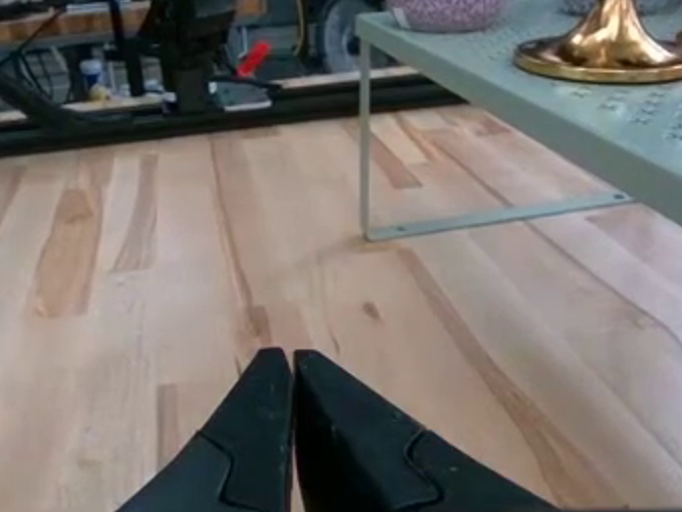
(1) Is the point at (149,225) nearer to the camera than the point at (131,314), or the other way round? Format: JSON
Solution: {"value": "point at (131,314)"}
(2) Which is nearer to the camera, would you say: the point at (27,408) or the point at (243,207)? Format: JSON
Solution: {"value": "point at (27,408)"}
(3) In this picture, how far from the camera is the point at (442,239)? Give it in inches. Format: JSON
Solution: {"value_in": 18.4}
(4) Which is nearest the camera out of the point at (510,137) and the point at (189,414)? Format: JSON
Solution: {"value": "point at (189,414)"}
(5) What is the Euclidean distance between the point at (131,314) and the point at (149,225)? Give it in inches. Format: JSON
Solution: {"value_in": 4.8}
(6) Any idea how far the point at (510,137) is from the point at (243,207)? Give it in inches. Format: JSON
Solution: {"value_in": 10.8}
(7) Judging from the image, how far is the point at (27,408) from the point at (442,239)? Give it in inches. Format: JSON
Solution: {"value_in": 11.4}
